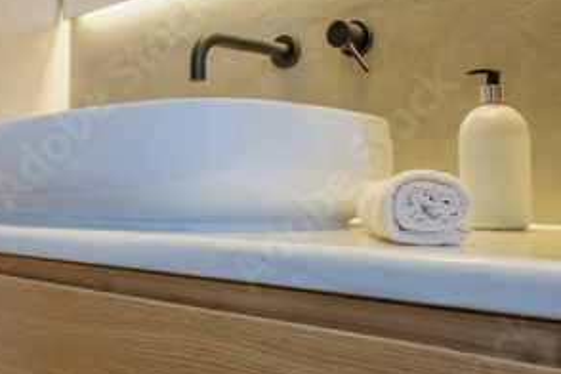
Q: Which of these is closer to the viewer: the white soap dispenser bottle or the black wall-mounted faucet near (245, 44)? Tell me briefly.
A: It looks like the white soap dispenser bottle is nearer.
Q: Is pixel (369, 306) more remote from the camera than the round white sink basin? Yes or no?
A: No
Q: How much distance separates the camera from the rolled white towel? Tell me briefly.
A: 99.0cm, roughly.
Q: Can you estimate how far the white soap dispenser bottle near (497, 161) is from the rolled white towel near (416, 208)? Tell me briefly.
A: Looks like 33.5cm.
Q: What distance separates pixel (90, 12) from the camera? Tell me briefly.
A: 208.4cm.
Q: Now find how far the black wall-mounted faucet near (245, 44) is from pixel (124, 168). Tell me briefly.
A: I'd say 45.0cm.
